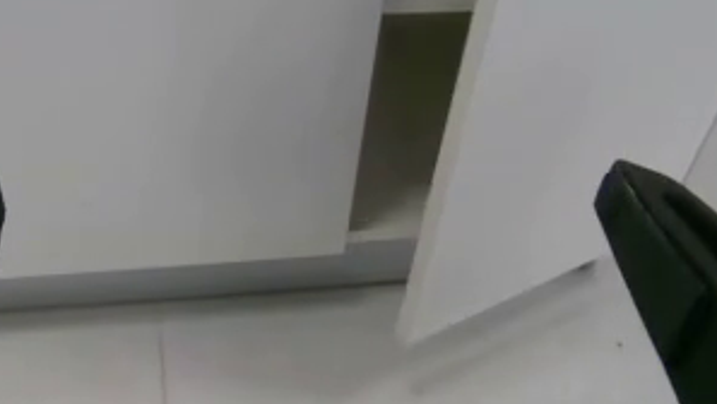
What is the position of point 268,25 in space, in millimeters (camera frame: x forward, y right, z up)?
(693, -79, 153)

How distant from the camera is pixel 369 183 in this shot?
0.957 metres

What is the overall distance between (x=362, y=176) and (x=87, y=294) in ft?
1.161

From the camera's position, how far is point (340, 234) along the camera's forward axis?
2.840 feet

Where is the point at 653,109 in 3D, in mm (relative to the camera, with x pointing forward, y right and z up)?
(839, 290, 91)

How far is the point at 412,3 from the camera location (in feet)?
2.444

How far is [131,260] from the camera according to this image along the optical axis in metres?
0.811

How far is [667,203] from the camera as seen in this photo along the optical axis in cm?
12.2

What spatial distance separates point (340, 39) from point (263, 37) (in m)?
0.071

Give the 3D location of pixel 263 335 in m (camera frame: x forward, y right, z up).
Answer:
(0.903, -0.110, -0.155)

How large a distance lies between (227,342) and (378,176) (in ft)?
0.884

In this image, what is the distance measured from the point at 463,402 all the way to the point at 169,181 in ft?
1.317

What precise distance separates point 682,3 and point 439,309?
1.186ft

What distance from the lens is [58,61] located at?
662 millimetres

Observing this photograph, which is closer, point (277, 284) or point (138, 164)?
point (138, 164)

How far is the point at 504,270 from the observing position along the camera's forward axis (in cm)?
87.6

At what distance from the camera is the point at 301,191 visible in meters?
0.815

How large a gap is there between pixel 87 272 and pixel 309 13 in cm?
38.9

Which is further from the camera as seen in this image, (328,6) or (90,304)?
(90,304)

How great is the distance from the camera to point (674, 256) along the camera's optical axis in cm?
11.6
